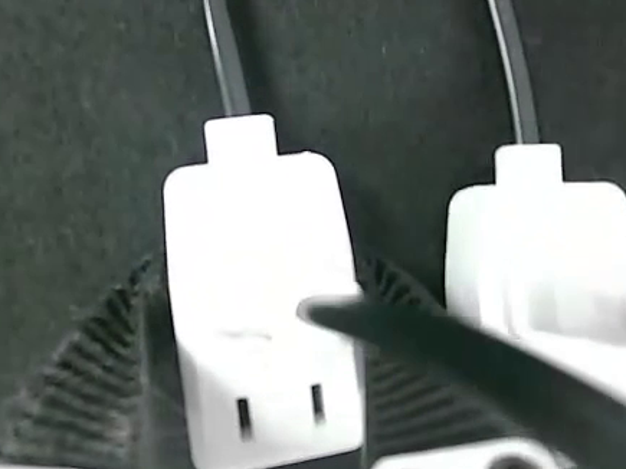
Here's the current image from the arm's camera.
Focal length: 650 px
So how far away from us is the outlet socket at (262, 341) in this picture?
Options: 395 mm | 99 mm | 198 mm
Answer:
99 mm
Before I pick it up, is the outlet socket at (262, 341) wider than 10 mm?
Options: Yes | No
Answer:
Yes
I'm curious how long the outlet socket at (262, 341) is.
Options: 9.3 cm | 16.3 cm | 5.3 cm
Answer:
5.3 cm
